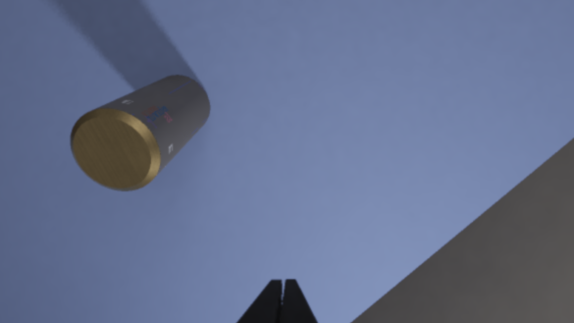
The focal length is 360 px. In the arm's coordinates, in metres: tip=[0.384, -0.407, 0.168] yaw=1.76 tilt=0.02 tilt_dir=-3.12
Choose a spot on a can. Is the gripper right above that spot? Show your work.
Can: pixel (138, 133)
Going straight down, the gripper lands at: (297, 118)
Gap right in the picture ≈ -0.088 m
Gap up in the picture ≈ 0.028 m (measured in the arm's xy plane; from this camera angle, the point appears below the landing spot)
Picture right, in the arm's axes = (cos(yaw), sin(yaw)) = (cos(1.76), sin(1.76)) = (-0.188, 0.982)
Picture up, in the arm's axes = (-sin(yaw), cos(yaw)) = (-0.982, -0.188)
Move = gap right × picture right + gap up × picture up = -0.088 × (-0.188, 0.982) + 0.028 × (-0.982, -0.188) = (-0.011, -0.092) m
Target = tip + move = (0.384, -0.407) + (-0.011, -0.092) = (0.373, -0.499) m
Distance to move = √((-0.011)² + (-0.092)²) = 0.093 m
Lined up (within 0.02 m)? 0.093 ≥ 0.02, so no
